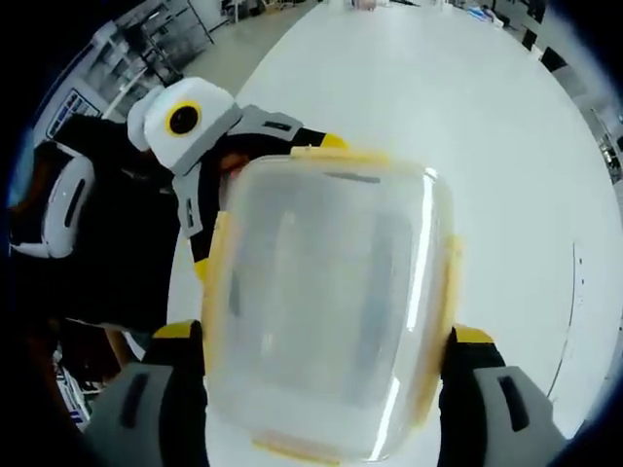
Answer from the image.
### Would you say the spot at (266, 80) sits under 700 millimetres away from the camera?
Yes

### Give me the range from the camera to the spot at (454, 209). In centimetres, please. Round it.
18 centimetres or so.

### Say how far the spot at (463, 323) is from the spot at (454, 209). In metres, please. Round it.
About 0.11 metres apart.

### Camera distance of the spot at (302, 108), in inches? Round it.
The camera is 9 inches from the spot at (302, 108).

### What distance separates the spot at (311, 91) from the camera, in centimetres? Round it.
Estimated at 25 centimetres.

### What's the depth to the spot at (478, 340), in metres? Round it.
I'd estimate 0.07 metres.

